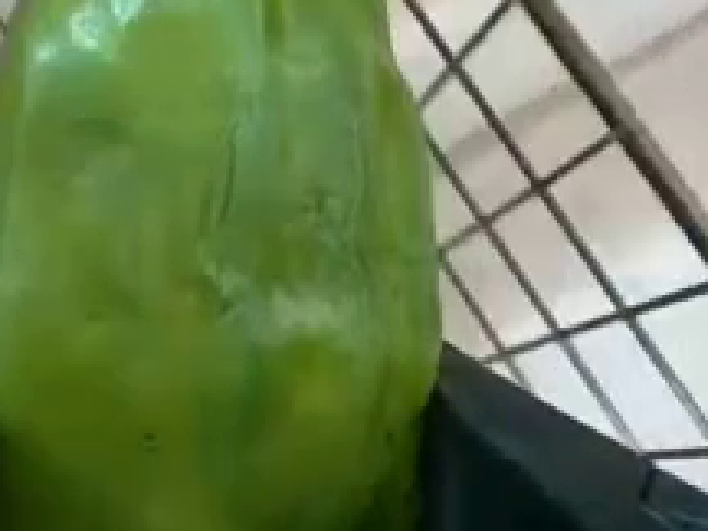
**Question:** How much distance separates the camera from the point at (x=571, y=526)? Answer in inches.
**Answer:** Approximately 2.9 in

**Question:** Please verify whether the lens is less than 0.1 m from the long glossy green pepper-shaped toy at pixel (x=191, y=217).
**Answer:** Yes

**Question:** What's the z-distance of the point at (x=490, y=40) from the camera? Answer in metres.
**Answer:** Approximately 0.311 m

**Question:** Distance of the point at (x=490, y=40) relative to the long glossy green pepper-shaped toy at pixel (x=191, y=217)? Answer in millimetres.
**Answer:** Approximately 243 mm

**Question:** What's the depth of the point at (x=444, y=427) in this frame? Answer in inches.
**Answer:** Approximately 3.6 in

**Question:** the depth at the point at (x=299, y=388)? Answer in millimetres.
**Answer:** Approximately 84 mm

